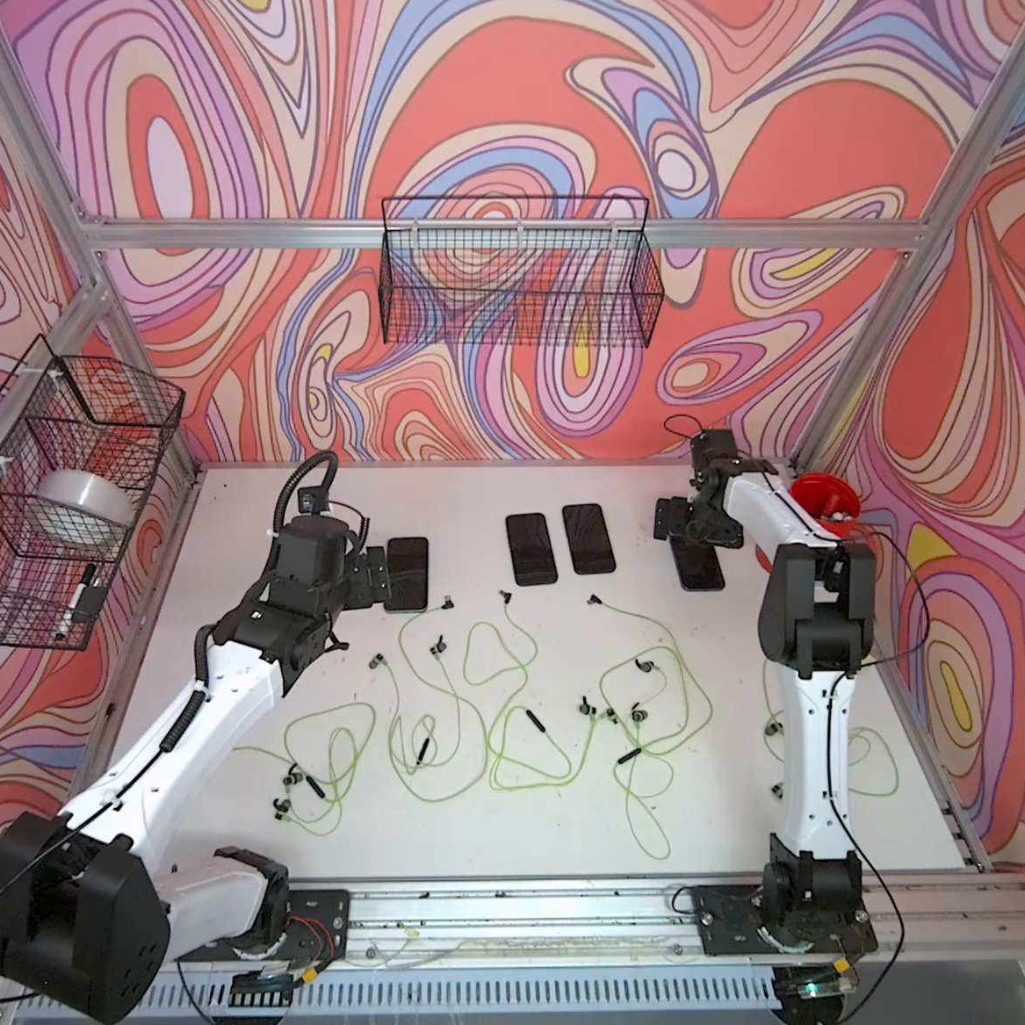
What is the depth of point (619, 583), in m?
1.063
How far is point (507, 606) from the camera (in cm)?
103.4
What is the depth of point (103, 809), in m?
0.424
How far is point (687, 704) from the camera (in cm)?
92.2
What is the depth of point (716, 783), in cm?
85.9
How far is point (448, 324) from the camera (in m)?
1.048
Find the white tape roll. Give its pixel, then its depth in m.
(78, 502), 0.742 m
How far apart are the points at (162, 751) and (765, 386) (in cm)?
109.2
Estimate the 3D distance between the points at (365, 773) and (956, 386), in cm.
95.4
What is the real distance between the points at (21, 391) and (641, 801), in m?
0.933
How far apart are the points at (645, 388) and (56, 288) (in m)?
0.921
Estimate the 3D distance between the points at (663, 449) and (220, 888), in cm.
101.8
